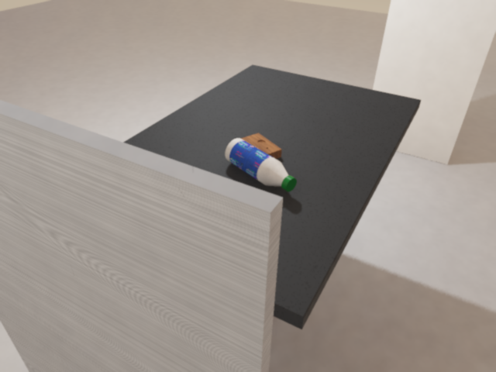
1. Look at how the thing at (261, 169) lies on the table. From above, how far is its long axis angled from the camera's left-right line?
49°.
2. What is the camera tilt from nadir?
54°.
